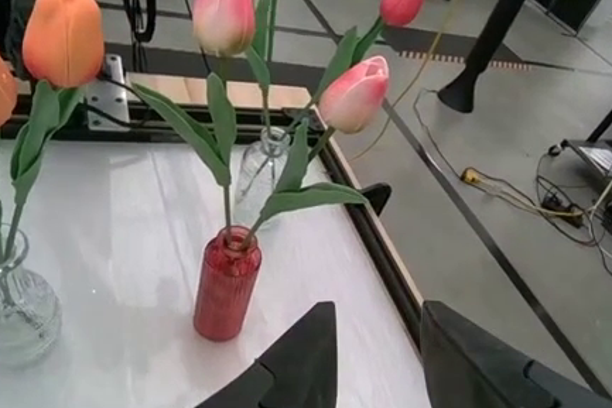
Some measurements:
Question: Relative move from jaws to the pink artificial tulip at <352, 96>?
Answer: About 0.1 inches left, 1.7 inches up and 6.3 inches forward.

Question: Which side of the fingers is the red vase at <231, 268> on, and how far over?
Answer: Close to 4.1 inches left.

Question: Give me the range from the camera to the red vase at <231, 268>.
Answer: Around 15.8 inches.

